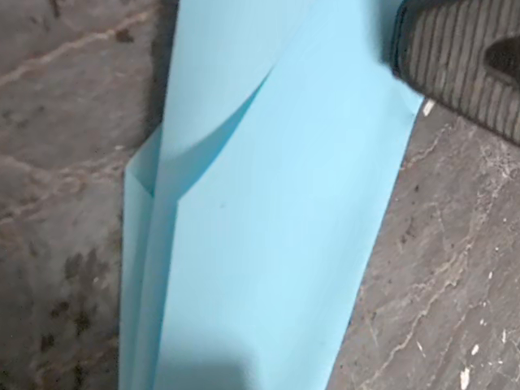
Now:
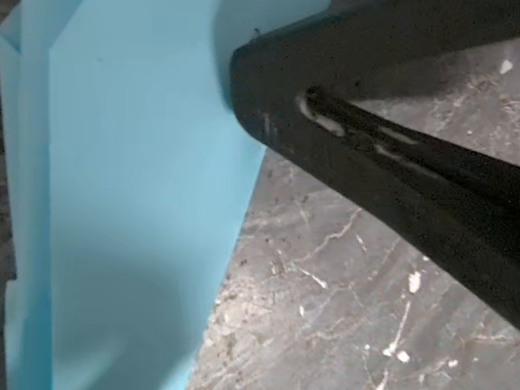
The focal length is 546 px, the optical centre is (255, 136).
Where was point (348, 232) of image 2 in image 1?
[410, 342]
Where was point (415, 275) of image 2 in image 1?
[465, 372]
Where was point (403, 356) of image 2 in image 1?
out of view
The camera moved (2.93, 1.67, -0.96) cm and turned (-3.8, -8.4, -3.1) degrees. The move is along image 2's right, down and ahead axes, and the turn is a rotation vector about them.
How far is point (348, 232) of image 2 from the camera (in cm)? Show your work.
Same point in image 1: (410, 342)
Lens distortion: small, but non-square pixels can throw off triangulation
Depth by eye ≈ 13.2 cm
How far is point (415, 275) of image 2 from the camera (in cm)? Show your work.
Same point in image 1: (465, 372)
Lens distortion: small, but non-square pixels can throw off triangulation
Depth by eye ≈ 14.6 cm
